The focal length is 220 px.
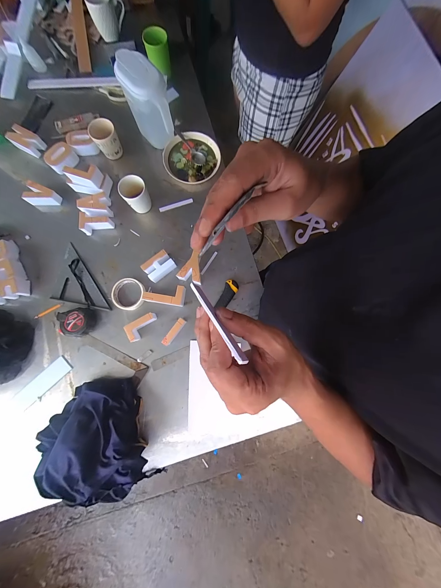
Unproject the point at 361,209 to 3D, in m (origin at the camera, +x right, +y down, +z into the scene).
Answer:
(0.167, -0.101, 0.256)

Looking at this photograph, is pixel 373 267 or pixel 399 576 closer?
pixel 373 267

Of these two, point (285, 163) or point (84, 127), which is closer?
point (285, 163)

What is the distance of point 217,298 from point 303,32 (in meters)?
0.601

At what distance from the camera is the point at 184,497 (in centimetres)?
125.6

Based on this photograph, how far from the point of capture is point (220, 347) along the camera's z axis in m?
0.176

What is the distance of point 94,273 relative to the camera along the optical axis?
2.163 ft

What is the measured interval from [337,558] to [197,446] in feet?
4.939

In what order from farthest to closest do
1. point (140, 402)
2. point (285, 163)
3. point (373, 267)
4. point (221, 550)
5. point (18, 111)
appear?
point (221, 550) > point (18, 111) > point (140, 402) > point (373, 267) > point (285, 163)

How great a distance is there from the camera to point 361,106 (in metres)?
0.853

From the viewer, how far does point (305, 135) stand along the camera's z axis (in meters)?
1.082

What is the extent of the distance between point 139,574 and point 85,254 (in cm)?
171.7

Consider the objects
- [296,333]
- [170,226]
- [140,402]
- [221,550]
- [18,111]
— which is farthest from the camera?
[221,550]

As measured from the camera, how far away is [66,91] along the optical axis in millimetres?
784

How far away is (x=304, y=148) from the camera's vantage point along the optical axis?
108.6 cm

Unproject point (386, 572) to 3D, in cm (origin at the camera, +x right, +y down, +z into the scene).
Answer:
(97.3, 163.9, 127.8)

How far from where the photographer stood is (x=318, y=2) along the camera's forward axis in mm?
378

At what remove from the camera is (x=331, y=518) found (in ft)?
4.259

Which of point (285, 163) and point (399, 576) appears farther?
point (399, 576)

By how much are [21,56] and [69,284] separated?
86.1cm

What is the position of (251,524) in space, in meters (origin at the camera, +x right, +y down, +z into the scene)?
(0.174, 1.300, 1.235)

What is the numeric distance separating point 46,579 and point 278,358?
2.020 m

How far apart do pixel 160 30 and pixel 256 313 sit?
3.077ft
